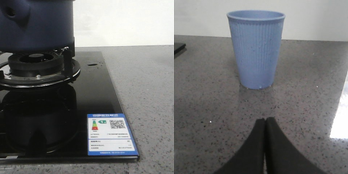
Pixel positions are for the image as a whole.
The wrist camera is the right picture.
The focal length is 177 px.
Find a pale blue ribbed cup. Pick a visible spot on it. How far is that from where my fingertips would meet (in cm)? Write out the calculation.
Where the fingertips would meet: pixel (267, 131), depth ≈ 11.7 cm
Pale blue ribbed cup: pixel (256, 49), depth ≈ 23.9 cm
Forward = object depth − fingertip depth = 23.9 − 11.7 = 12.2 cm
Right of the fingertips ≈ -1.4 cm
Down from the fingertips ≈ -7.8 cm
Total distance = √(forward² + right² + down²) = √(12.2² + (-1.4)² + (-7.8)²) = 14.5 cm
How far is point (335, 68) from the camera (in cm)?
36.4
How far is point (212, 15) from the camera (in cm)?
52.7
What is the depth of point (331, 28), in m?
0.53
